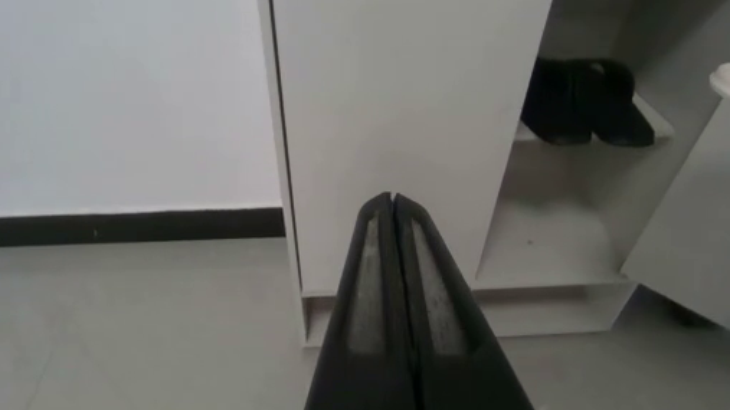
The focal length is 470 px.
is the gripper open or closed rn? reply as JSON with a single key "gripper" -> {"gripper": "closed"}
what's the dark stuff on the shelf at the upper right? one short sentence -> It's a pair of black slippers.
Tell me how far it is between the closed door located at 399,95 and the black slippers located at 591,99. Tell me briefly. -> Around 12.7 inches, point to point.
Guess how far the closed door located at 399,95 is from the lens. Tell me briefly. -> It's 18.5 inches away.
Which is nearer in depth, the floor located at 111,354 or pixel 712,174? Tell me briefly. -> The nearer one is pixel 712,174.
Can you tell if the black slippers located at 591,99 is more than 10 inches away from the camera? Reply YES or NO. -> YES
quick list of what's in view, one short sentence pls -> There's a white cabinet, a pair of black slippers, a white wall with a dark baseboard, a light grey floor and the black gripper.
